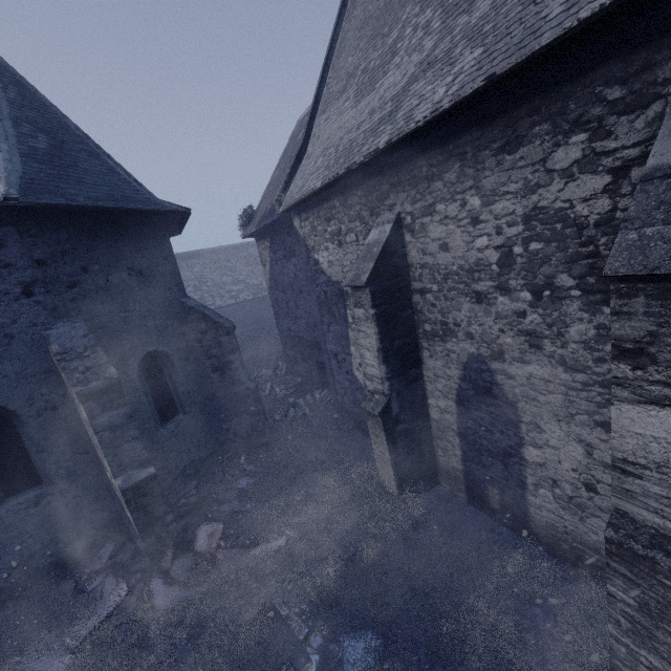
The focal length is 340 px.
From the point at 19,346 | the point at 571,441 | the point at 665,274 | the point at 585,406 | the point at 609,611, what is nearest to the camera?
the point at 665,274

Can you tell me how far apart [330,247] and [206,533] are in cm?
695

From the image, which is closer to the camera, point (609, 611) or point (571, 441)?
point (609, 611)

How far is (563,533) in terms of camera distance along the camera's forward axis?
16.8 ft

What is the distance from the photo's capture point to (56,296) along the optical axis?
250 inches

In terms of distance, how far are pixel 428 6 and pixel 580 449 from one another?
7637mm

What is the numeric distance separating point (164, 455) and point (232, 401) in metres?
2.18

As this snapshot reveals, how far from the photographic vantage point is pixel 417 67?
5.52 metres

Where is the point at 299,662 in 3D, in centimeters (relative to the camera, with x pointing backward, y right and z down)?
(-455, -49, 443)

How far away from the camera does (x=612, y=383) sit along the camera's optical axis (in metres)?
2.97

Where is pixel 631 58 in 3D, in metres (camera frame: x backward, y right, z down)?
(-3.06, 2.70, -2.53)

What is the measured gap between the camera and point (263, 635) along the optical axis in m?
4.89

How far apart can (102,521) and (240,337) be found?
22.2 metres

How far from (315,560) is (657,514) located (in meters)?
5.10

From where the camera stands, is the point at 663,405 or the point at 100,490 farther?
the point at 100,490

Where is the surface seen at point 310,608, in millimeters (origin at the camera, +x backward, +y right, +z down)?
(-5230, -384, 4258)

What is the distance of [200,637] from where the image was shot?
514 cm

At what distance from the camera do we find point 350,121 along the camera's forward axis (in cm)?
746

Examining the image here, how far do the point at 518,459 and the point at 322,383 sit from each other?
30.6 feet

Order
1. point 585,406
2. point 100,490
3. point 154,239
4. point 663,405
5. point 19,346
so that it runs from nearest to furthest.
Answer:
point 663,405
point 585,406
point 19,346
point 100,490
point 154,239

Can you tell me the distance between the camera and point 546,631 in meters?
4.49

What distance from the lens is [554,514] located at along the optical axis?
517cm

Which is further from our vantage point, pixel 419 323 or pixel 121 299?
pixel 121 299
